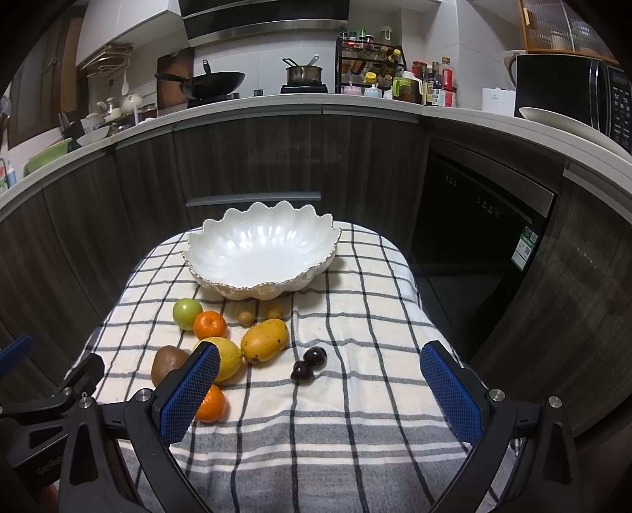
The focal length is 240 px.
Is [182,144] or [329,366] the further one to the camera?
[182,144]

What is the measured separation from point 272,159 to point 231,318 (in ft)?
2.272

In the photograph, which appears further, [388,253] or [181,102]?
[181,102]

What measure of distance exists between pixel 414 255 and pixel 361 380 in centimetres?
84.9

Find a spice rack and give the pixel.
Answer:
(365, 63)

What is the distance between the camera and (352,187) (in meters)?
0.909

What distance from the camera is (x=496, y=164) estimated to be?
16.38 inches

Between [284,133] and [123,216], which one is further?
[123,216]

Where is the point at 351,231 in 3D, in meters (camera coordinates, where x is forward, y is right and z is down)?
(0.567, 0.074, -0.094)

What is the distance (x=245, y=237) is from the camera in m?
0.515

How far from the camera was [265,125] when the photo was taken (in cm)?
75.5

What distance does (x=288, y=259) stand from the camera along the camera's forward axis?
473 mm

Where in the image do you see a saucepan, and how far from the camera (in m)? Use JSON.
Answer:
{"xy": [304, 72], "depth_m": 0.809}

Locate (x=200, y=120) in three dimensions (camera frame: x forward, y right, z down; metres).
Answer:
(0.714, -0.452, -0.574)

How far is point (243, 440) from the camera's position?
206 millimetres

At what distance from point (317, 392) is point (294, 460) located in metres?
0.089

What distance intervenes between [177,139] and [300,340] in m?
0.927

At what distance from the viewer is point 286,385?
26.9 centimetres

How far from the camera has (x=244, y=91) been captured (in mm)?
1077

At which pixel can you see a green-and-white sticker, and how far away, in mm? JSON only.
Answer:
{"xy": [525, 253], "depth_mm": 361}
